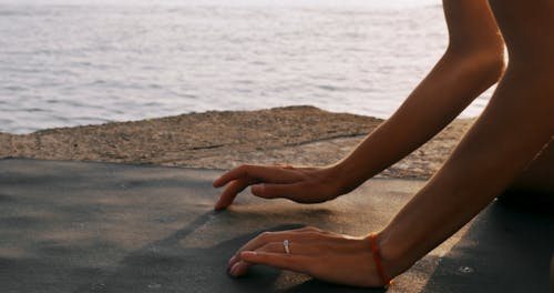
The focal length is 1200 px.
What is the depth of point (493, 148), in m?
1.228
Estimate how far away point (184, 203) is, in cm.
160.3
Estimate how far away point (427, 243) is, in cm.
127.3
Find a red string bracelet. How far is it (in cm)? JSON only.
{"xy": [378, 260], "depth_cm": 130.2}
